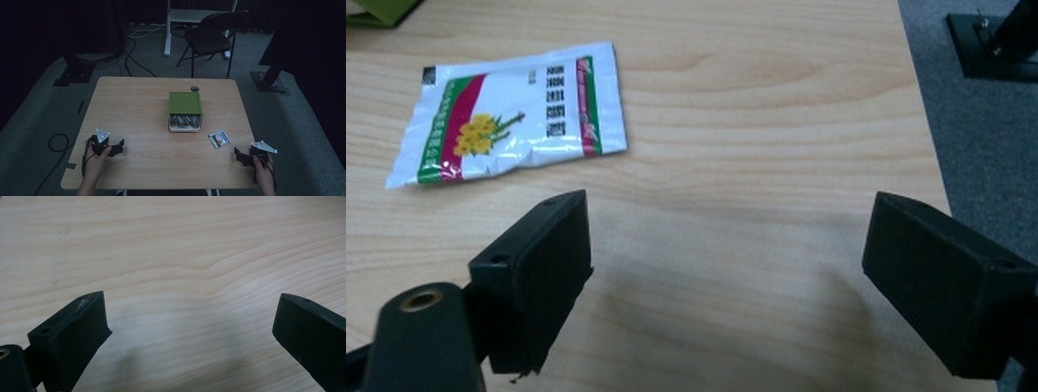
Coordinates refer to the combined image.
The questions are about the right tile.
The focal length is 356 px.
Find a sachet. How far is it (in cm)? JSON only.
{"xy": [513, 115], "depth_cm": 13.7}
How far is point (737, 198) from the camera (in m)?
0.12
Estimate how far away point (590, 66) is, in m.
0.16
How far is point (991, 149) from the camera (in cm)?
88.2
